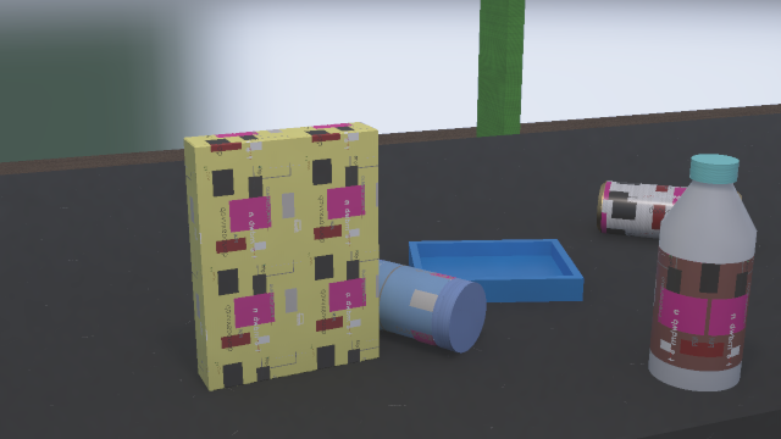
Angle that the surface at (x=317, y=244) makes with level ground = 90 deg
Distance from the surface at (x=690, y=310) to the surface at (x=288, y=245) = 0.27 meters
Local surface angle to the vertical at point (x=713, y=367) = 1 deg
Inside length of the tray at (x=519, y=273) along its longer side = 0.13 meters
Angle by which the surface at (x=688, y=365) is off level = 89 deg
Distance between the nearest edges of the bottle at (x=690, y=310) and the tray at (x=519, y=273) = 0.11 meters
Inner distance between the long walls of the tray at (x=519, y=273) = 0.09 meters
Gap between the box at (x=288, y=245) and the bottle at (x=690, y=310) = 0.19 meters
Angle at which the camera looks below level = 17 deg
